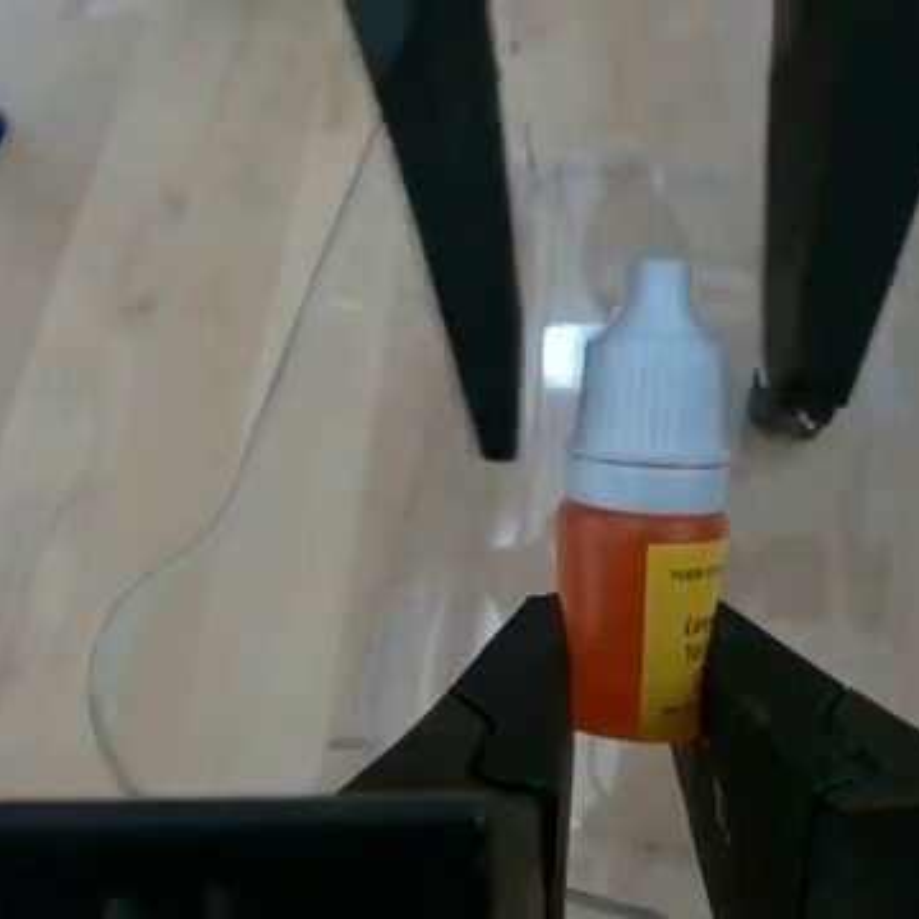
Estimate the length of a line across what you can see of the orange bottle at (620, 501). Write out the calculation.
True size ~ 1.6 cm
Edges: (565, 501), (723, 501)
Size in pixels = 723 - 565 = 158 px
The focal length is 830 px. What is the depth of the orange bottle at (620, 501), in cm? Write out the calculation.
Depth = focal length * true size / size in pixels = 830 * 1.6 / 158 = 8.4 cm
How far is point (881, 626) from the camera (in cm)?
22.5
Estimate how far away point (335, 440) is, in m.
0.273
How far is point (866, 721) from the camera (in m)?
0.069
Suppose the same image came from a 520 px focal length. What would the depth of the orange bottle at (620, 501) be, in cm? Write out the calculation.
Depth = focal length * true size / size in pixels = 520 * 1.6 / 158 = 5.3 cm
